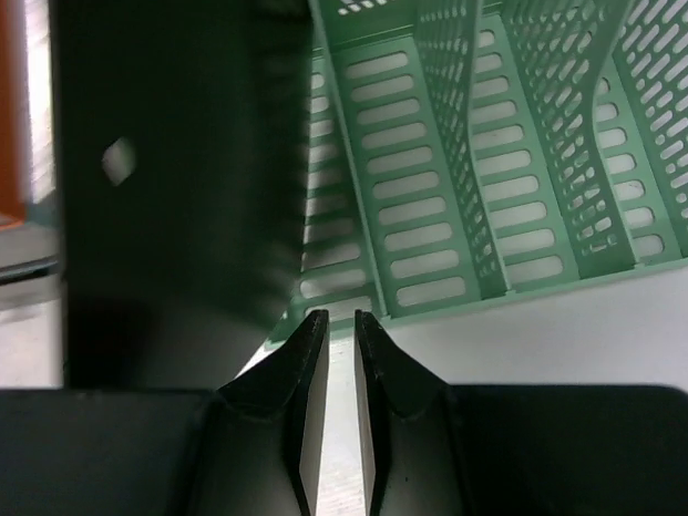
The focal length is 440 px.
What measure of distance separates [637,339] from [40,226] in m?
0.427

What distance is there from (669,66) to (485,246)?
7.37 inches

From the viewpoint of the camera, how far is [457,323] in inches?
14.23

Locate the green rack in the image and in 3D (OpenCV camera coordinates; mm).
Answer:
(433, 162), at (78, -83, 380)

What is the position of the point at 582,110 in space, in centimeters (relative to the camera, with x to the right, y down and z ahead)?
(16.1, -10.0, 29.4)

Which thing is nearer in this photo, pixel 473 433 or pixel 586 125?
pixel 473 433

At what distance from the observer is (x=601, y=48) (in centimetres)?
25.7

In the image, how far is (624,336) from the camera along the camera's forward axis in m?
0.346

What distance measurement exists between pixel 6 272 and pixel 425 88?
37.0cm

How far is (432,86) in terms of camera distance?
0.368 meters

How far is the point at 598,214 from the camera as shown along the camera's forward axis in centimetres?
30.2

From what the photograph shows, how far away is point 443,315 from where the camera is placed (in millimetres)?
361

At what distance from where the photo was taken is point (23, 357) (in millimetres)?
400

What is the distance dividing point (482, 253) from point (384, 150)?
0.128 m

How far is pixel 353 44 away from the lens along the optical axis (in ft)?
1.295

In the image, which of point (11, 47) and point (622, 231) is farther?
point (622, 231)

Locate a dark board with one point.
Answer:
(176, 162)

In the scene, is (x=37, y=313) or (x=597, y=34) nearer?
(x=597, y=34)

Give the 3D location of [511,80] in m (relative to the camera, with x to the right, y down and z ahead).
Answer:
(0.148, -0.157, 0.384)
